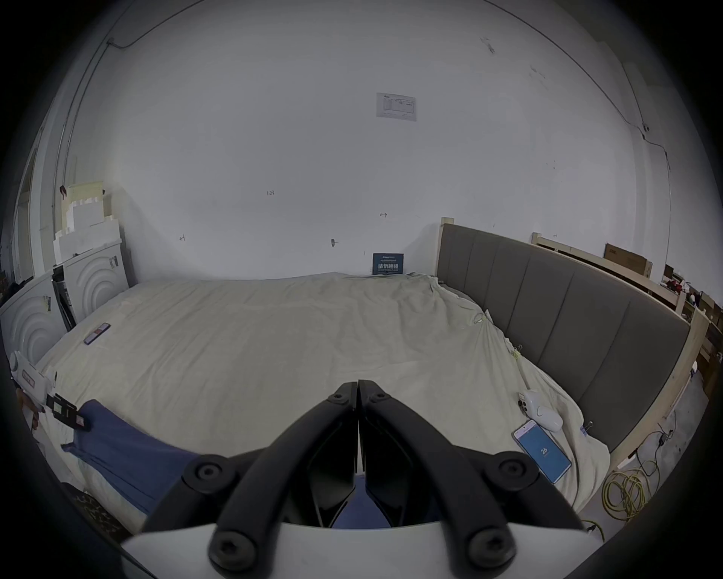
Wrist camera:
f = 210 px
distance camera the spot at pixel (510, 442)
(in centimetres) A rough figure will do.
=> Approx. 27 centimetres
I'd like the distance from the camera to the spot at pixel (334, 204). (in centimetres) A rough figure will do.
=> Approx. 107 centimetres
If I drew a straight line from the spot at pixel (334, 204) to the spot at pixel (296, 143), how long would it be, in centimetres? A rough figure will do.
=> Approx. 41 centimetres
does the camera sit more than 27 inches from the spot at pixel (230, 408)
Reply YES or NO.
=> NO
